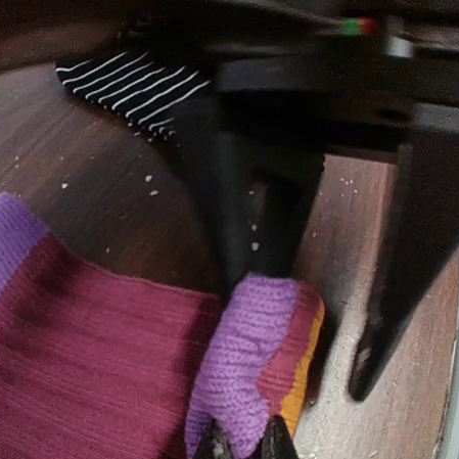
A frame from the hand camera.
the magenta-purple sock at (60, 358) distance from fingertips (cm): 6
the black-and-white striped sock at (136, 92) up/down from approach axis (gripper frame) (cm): 10 up
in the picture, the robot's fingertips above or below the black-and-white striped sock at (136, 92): below
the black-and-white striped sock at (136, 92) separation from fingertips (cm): 19
